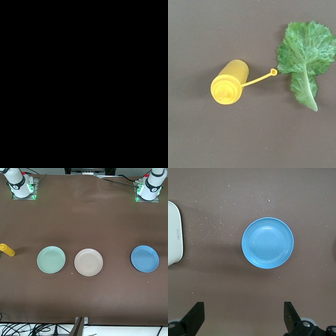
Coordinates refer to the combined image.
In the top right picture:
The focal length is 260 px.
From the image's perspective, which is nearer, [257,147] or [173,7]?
[173,7]

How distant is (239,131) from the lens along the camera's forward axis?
0.566 meters

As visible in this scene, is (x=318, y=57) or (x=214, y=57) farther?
(x=214, y=57)

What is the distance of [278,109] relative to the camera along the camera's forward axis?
54.7cm

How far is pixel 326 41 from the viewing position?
497mm

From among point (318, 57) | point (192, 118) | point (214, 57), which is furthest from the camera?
point (192, 118)

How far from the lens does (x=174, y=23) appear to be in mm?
515

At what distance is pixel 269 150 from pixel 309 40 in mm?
253

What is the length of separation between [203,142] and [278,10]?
12.69 inches

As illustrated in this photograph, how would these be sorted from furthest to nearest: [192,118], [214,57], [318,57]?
[192,118] > [214,57] > [318,57]

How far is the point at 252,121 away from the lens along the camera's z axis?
558 millimetres

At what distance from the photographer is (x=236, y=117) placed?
1.831ft

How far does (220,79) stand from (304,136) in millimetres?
263

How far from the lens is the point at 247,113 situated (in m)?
0.554

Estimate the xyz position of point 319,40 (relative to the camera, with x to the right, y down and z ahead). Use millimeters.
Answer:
(129, -83, 494)

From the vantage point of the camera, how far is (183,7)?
0.506 meters

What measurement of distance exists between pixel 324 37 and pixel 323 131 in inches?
7.84

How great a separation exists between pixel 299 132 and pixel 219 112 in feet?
0.581

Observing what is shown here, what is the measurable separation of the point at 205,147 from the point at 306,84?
0.263 meters

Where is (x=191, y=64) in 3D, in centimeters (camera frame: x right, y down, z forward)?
(-12.1, -3.9, 53.4)

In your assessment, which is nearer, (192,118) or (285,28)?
(285,28)

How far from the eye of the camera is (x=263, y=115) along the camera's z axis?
0.553 m

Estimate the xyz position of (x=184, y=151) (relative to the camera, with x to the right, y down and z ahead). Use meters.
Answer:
(-0.149, 0.150, 0.587)
